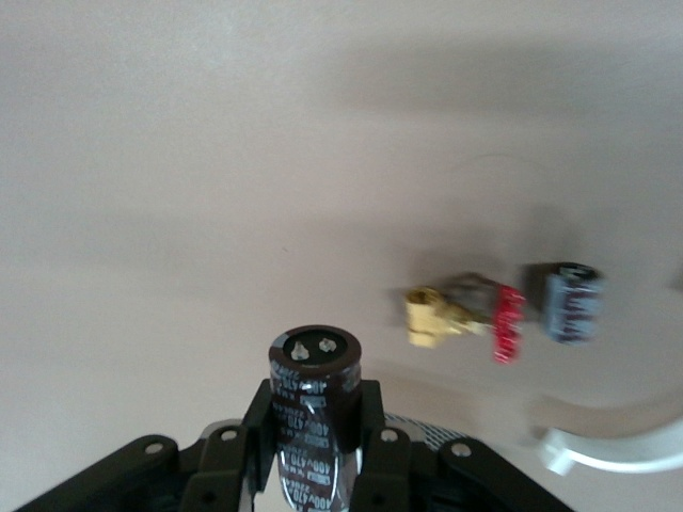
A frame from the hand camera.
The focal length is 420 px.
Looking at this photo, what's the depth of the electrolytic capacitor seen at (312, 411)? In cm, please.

12.8 centimetres

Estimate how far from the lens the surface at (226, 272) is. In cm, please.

30.0 centimetres

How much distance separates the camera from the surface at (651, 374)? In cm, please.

30.5 centimetres

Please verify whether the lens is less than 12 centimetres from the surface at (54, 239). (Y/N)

N

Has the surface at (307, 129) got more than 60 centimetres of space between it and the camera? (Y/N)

N

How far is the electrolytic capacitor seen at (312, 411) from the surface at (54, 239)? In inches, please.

10.7 inches

